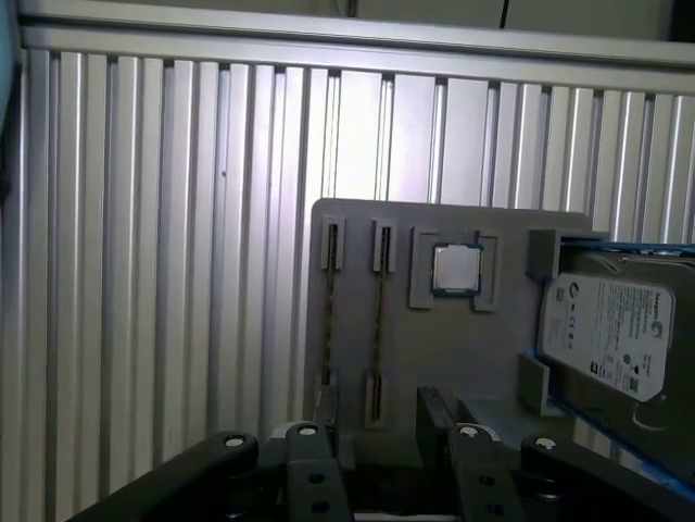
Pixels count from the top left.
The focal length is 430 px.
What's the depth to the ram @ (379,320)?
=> 0.311 m.
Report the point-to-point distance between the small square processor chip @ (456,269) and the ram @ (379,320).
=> 0.066 m.
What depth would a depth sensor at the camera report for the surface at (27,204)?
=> 0.308 m.
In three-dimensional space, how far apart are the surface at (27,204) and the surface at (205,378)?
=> 0.181 m.
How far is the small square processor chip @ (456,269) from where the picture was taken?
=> 0.302 m.
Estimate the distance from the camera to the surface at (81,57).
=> 0.303 m.
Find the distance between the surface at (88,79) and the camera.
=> 0.303 m.
